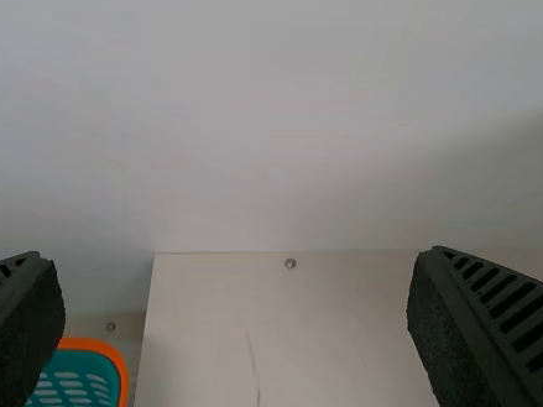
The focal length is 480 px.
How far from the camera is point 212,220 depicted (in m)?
0.56

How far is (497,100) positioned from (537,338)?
0.43m

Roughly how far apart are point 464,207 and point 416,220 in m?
0.06

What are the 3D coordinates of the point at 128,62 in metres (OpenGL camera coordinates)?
(-0.123, 0.121, -0.417)

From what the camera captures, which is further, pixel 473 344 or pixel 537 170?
pixel 537 170

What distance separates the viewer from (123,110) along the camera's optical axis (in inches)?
17.77

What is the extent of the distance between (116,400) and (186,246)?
0.22 meters

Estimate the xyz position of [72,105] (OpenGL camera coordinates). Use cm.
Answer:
(-18.3, 9.0, -44.4)

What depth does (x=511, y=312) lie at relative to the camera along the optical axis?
0.285 feet

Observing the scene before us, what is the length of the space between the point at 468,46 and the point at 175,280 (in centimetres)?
39.7

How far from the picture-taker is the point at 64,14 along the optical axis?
1.262ft

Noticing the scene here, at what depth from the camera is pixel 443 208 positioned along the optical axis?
56.8cm

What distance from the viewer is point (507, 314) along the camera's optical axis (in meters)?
0.09

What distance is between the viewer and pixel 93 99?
44.1 cm

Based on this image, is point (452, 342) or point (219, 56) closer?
point (452, 342)

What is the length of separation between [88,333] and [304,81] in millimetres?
454

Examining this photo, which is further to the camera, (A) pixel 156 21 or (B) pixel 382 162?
(B) pixel 382 162

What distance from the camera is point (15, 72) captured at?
1.371 ft

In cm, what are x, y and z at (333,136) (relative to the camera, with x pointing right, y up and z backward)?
(6.1, 6.6, -48.4)

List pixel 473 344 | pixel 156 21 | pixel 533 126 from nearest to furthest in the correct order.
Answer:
pixel 473 344
pixel 156 21
pixel 533 126

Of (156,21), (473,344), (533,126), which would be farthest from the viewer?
(533,126)

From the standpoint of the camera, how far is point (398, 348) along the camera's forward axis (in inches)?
20.65

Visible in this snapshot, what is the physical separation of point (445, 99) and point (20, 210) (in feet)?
1.53
